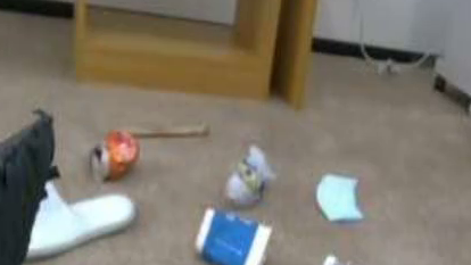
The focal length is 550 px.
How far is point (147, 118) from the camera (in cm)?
140.4
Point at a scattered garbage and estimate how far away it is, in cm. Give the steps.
Pixel: (233, 243)
Edges: (196, 235), (266, 258)
Span in pixels = sqrt((266 - 196)**2 + (258 - 235)**2) = 74 px
Actual span ~ 12.3 cm
Distance = focal length * actual span / span in pixels = 550 * 12.3 / 74 = 91.4 cm
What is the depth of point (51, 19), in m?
2.001
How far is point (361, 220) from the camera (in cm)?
117.7
